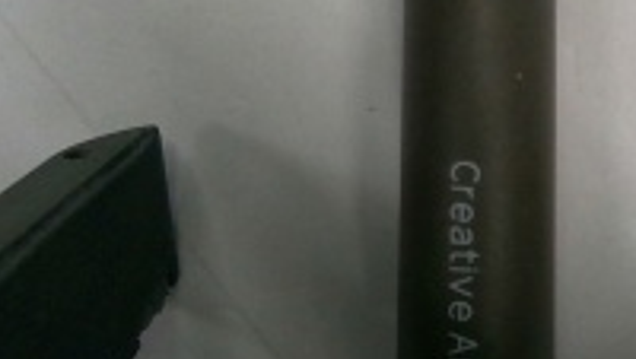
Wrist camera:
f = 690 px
**Question:** Give the depth of pixel (166, 68) relative to the camera.
[A] 10 centimetres [B] 5 centimetres
**Answer:** A

**Question:** how far between the dark handle near (481, 103) and pixel (109, 268)
[A] 4 centimetres [B] 1 centimetre [C] 2 centimetres
**Answer:** A

**Question:** Would you say the dark handle near (481, 103) lies more than 13 centimetres from where the camera is?
[A] No [B] Yes
**Answer:** A

**Question:** I want the one farther from the camera, pixel (459, 115) or pixel (131, 87).
[A] pixel (459, 115) [B] pixel (131, 87)
**Answer:** B

**Question:** Looking at this photo, is pixel (74, 106) or pixel (109, 268) farther from where the picture was taken?
[A] pixel (109, 268) [B] pixel (74, 106)
**Answer:** B

**Question:** Of pixel (418, 293) and pixel (81, 128), which sits deeper in the scene?
[A] pixel (418, 293) [B] pixel (81, 128)
**Answer:** B

